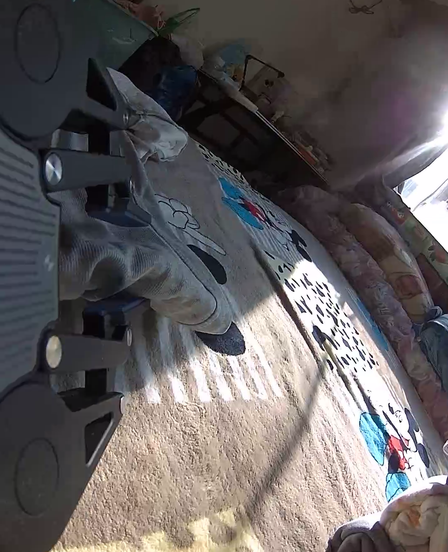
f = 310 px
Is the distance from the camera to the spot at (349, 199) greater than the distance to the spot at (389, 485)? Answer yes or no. Yes
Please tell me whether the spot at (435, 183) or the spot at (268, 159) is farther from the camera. The spot at (268, 159)
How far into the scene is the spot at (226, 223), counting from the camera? 0.52m
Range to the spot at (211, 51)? 1.37m
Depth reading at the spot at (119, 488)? 0.13m
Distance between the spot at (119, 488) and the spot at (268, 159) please 2.14m
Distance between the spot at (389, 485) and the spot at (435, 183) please 1.55m
